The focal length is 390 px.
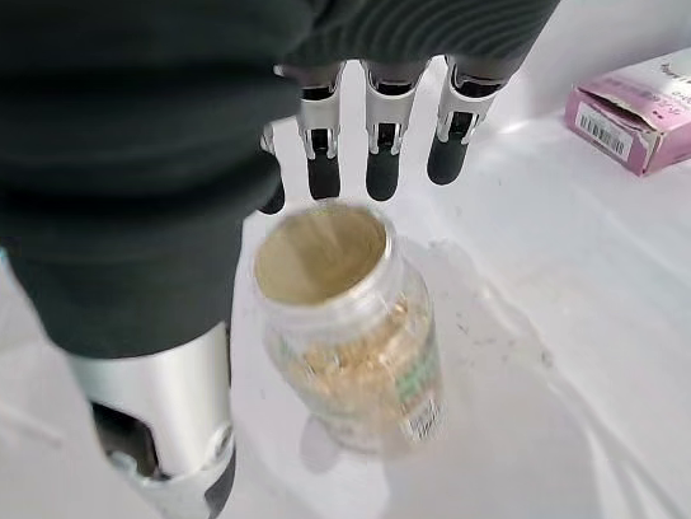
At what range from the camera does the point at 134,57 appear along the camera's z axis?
0.132 ft

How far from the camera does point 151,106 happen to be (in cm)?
4.2

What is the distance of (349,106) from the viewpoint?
0.810 ft

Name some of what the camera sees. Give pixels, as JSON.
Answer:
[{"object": "small clear medicine jar", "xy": [342, 317]}]

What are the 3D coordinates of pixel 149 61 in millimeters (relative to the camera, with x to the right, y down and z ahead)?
(-19, -19, 41)

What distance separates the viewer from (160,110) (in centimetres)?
4.2

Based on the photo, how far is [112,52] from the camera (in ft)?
0.129

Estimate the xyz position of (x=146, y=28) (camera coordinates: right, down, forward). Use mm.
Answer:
(-19, -22, 39)

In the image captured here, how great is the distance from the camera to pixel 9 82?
0.039 m

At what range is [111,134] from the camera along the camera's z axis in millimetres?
42

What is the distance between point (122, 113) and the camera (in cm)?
4.1
